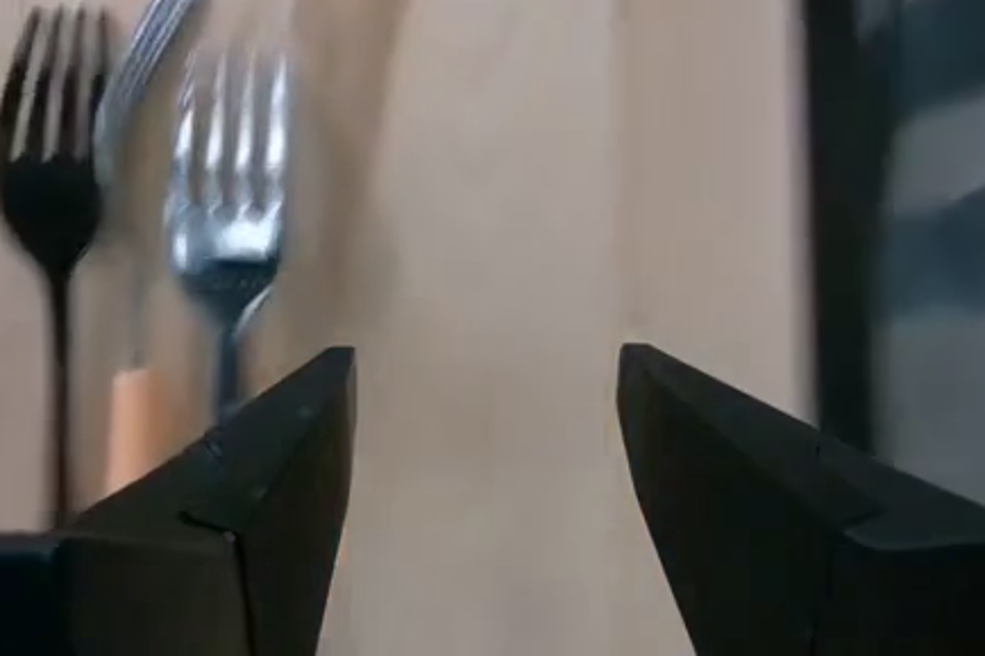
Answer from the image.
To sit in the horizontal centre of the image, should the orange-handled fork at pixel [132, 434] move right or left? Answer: right
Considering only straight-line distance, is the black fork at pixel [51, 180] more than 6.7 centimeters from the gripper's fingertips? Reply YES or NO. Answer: YES.
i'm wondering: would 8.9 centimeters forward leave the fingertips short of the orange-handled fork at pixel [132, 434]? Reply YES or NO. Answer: NO.
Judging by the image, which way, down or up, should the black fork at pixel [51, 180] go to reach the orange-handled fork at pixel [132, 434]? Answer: down
